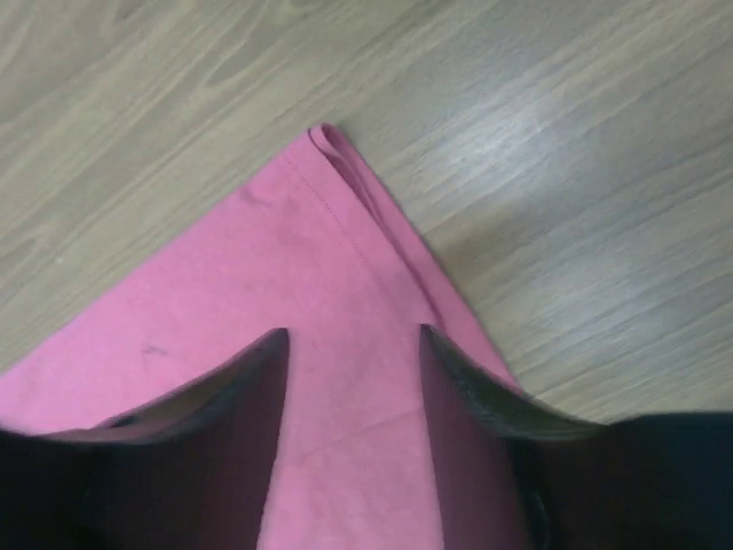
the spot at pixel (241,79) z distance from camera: 22.4 cm
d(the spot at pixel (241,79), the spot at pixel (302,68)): 3.3 cm
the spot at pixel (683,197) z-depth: 18.9 cm
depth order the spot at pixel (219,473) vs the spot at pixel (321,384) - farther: the spot at pixel (321,384)
